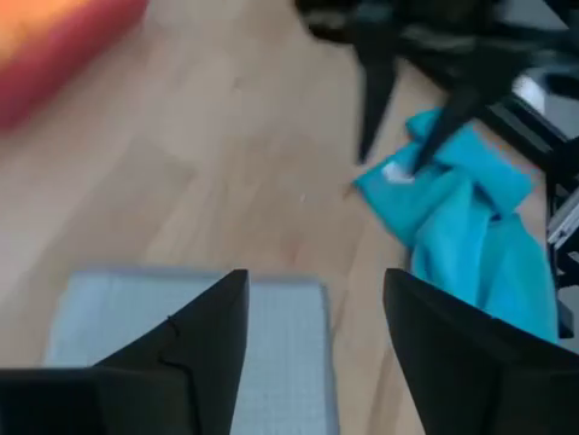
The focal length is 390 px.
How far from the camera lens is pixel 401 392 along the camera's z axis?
0.957ft

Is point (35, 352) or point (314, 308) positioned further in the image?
point (314, 308)

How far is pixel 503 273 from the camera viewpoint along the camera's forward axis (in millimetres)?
372

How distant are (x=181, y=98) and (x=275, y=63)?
0.348ft

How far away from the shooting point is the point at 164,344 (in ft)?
0.210

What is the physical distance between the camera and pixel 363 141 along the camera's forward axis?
0.231 m

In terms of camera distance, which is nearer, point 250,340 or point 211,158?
point 250,340

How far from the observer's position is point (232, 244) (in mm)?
273

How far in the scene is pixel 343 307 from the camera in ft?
0.973

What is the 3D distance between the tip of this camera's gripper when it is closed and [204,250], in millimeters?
166

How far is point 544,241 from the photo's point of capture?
0.457 metres

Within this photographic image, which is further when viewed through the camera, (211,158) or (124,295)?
(211,158)

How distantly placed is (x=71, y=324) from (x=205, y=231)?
0.321 feet

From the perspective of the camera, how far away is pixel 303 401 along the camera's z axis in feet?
0.832

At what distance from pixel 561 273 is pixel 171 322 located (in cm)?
72.8

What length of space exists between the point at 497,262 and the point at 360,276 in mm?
150

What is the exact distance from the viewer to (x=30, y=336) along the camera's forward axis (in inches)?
7.88

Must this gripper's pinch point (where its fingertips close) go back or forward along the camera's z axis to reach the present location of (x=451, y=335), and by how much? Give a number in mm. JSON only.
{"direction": "back", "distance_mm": 37}

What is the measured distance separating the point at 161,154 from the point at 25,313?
5.08 inches

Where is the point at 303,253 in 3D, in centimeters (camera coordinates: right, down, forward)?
(1.1, 2.7, 29.8)

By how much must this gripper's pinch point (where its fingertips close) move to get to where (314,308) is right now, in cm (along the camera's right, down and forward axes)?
(1.0, 4.6, 17.3)

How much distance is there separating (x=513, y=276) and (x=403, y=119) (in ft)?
0.631

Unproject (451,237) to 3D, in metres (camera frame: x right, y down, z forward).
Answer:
(0.138, 0.017, 0.333)

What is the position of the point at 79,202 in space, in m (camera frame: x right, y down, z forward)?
(-0.129, -0.009, 0.236)

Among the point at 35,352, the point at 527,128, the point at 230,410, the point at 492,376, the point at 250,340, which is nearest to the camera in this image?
the point at 492,376

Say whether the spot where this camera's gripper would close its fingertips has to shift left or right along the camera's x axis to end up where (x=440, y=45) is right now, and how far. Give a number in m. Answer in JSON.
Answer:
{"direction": "right", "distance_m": 0.076}

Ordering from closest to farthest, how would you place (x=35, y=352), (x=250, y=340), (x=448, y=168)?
(x=35, y=352) → (x=250, y=340) → (x=448, y=168)
